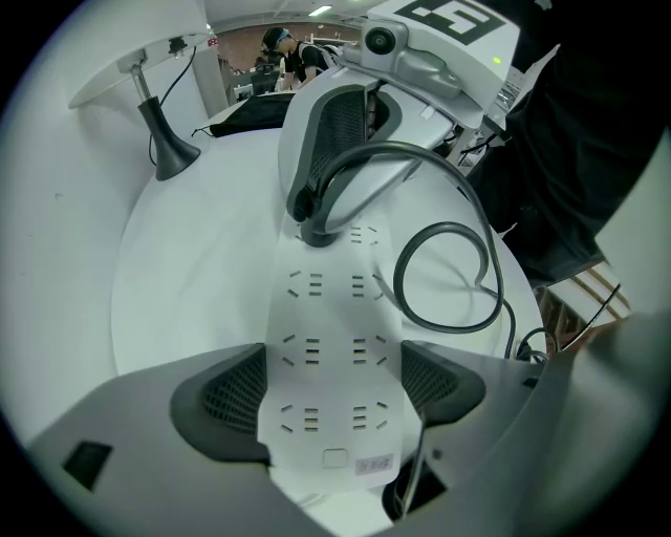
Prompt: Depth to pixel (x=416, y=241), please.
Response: 8.4 cm.

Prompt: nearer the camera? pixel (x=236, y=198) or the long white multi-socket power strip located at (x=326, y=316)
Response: The long white multi-socket power strip located at (x=326, y=316).

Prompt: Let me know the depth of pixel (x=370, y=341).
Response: 9.7 cm.

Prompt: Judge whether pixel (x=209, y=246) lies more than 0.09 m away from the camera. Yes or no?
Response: Yes.

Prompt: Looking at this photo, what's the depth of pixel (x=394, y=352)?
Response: 9.5 cm.

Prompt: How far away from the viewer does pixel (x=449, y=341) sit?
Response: 12.6 cm.

